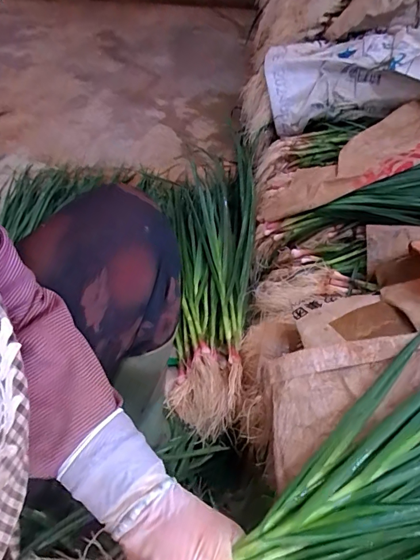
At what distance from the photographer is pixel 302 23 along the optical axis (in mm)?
865

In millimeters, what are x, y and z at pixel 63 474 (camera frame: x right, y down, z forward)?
(-107, 142, 295)

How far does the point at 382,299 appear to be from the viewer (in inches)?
20.56

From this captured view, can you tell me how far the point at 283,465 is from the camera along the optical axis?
1.179 ft

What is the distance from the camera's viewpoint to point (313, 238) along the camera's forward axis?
70.8 cm

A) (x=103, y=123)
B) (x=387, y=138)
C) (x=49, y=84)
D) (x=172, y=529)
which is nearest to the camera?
(x=172, y=529)

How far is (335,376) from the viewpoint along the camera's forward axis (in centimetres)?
38.7

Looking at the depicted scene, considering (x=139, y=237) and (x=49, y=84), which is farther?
(x=49, y=84)

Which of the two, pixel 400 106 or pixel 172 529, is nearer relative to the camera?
pixel 172 529

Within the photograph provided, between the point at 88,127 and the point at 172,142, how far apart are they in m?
0.315

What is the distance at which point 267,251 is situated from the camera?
0.745 metres

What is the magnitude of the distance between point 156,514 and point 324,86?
31.12 inches

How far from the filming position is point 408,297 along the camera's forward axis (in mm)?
501

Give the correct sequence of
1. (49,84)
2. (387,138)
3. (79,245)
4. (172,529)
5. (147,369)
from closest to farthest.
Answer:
(172,529)
(79,245)
(147,369)
(387,138)
(49,84)

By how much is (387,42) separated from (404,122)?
0.151 metres

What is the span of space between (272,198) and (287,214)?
3.23 inches

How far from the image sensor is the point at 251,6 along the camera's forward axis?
5.623ft

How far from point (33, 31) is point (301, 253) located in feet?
5.505

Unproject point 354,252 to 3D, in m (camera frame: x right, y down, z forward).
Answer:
(0.241, -0.046, 0.673)

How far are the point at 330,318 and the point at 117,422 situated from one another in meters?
0.305

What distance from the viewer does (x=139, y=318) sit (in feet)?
1.226

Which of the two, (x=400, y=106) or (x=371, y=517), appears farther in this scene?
(x=400, y=106)

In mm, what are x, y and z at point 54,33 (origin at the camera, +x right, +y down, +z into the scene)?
(-669, -1064, 1745)
